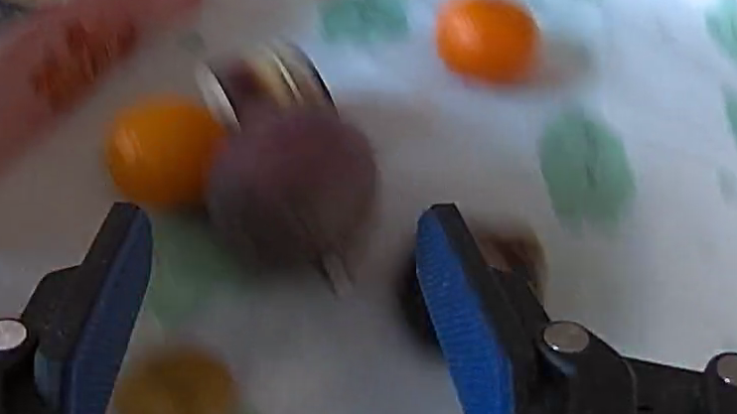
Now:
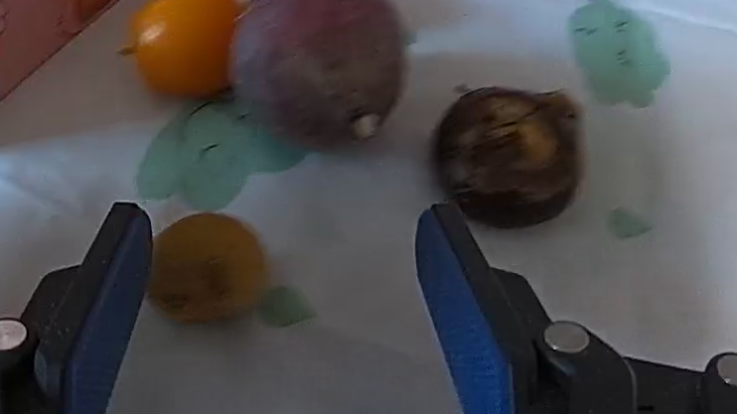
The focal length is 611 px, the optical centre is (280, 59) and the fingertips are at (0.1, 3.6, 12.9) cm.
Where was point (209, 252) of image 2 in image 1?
[180, 375]
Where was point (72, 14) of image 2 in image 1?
[46, 108]
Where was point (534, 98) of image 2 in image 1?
[499, 238]
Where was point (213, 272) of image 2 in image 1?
[183, 396]
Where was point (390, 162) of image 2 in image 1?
[357, 298]
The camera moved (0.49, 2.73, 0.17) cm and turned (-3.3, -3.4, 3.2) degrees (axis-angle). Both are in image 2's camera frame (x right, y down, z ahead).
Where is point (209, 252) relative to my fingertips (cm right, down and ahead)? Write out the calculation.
Same point in image 1: (180, 375)
Lens distortion: too large to triangulate
Depth by eye ≈ 13.5 cm
Right of the camera = (x - centre x) × depth / focal length = (209 - 280) × 13.5 / 611 = -1.6 cm
Down from the camera = (y - centre y) × depth / focal length = (252 - 59) × 13.5 / 611 = 4.3 cm
Offset = (right, down, depth) - fingertips = (-1.6, 4.3, 13.5) - (0.1, 3.6, 12.9) = (-1.7, 0.7, 0.6) cm
Between the fingers? yes
